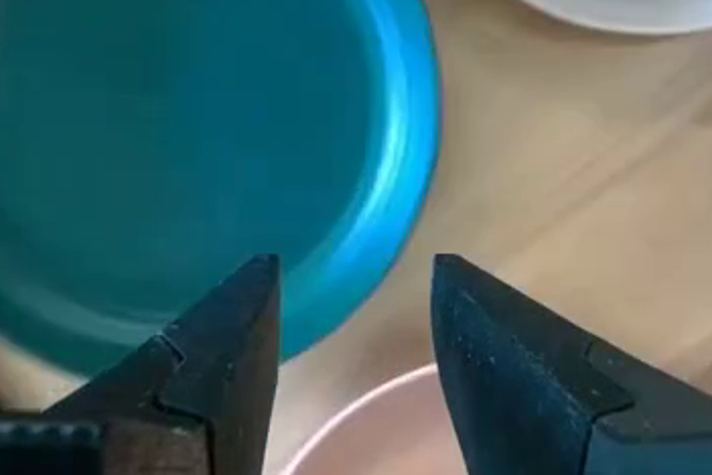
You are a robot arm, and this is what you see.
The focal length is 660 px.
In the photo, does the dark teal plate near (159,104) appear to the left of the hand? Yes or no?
yes

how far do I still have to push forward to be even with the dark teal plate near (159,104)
Close to 144 millimeters.

